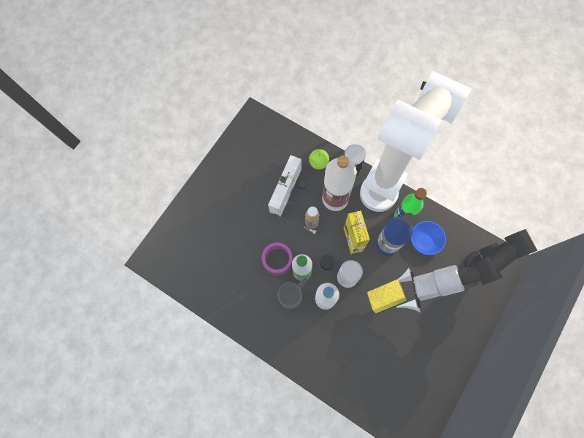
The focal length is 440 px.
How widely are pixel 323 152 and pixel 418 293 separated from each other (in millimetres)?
542

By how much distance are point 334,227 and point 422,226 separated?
28.1cm

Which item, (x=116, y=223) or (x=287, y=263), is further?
(x=116, y=223)

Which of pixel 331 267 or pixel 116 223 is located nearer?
pixel 331 267

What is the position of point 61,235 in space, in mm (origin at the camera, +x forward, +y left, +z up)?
(2212, 1171, -83)

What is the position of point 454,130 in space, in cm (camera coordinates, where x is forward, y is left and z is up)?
(231.0, -86.2, 47.1)

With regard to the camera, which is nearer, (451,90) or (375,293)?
(451,90)

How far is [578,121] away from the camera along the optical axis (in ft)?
7.558

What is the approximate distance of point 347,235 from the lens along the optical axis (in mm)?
1381

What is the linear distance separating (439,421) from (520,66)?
79.47 inches

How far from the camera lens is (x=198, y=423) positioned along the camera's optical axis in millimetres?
1950

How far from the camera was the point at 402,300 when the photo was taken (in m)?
1.241

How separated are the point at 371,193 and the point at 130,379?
143.7 cm

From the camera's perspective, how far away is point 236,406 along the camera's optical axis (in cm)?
196.5

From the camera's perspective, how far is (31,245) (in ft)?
7.224

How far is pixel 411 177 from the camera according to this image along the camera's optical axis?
224.5cm

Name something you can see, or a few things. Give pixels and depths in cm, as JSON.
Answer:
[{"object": "box", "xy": [356, 232], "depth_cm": 124.4}, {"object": "bottle", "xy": [326, 296], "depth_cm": 118.1}, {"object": "mug", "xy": [290, 294], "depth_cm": 136.4}]

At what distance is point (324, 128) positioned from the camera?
2336 mm
